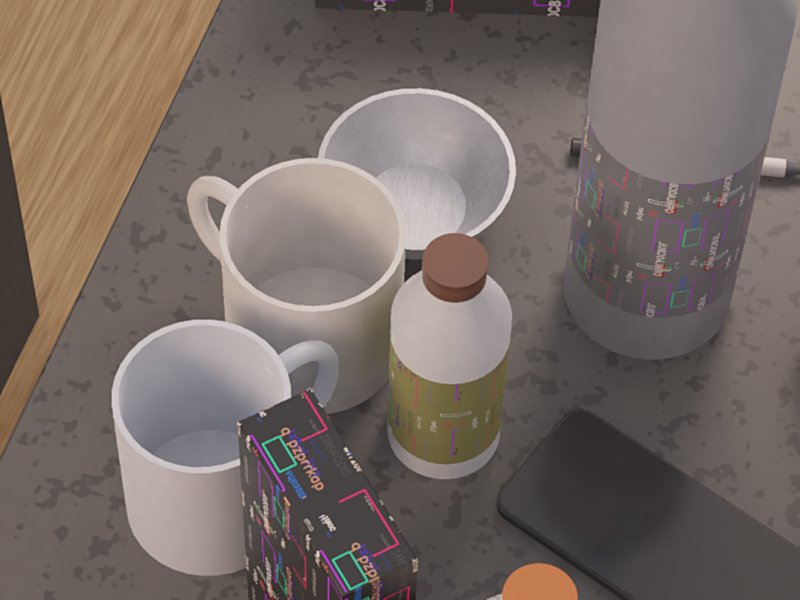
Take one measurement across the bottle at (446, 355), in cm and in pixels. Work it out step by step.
Actual span ≈ 5.5 cm
Edges: (390, 353), (507, 358)
Span in pixels = √((507 - 390)² + (358 - 353)²) = 117 px
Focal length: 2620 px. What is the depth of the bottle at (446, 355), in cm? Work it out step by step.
Depth = focal length × actual span / span in pixels = 2620 × 5.5 / 117 = 123.2 cm
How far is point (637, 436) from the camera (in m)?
1.322
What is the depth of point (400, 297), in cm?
122.8
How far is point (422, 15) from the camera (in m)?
1.468
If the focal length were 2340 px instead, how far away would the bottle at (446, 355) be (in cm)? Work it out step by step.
Depth = focal length × actual span / span in pixels = 2340 × 5.5 / 117 = 110.0 cm
